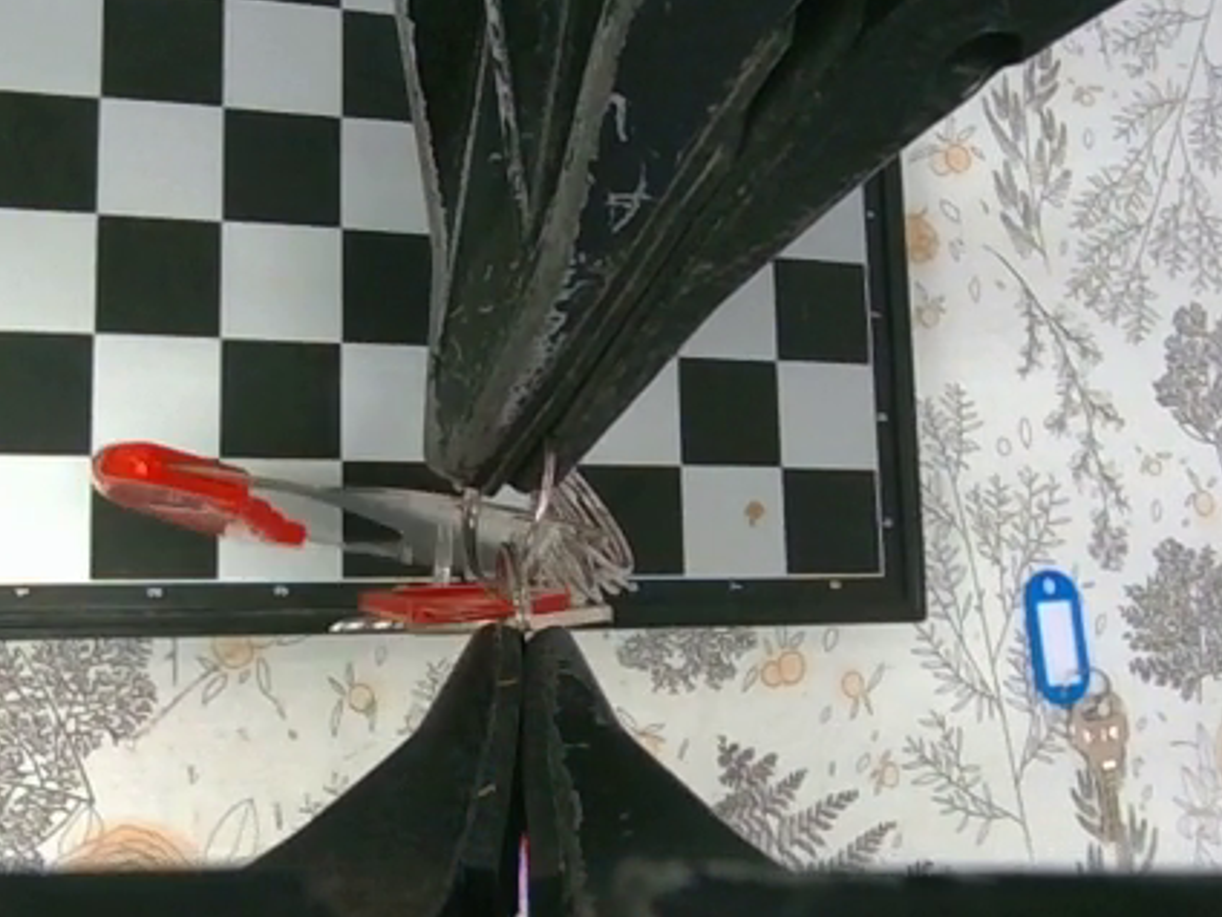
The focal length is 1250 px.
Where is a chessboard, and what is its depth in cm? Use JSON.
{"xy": [165, 223], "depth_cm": 36.6}
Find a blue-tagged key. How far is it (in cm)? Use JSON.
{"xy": [1056, 621], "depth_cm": 45.2}
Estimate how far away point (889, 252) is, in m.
0.430
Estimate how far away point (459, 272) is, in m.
0.159
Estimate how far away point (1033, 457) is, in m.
0.461
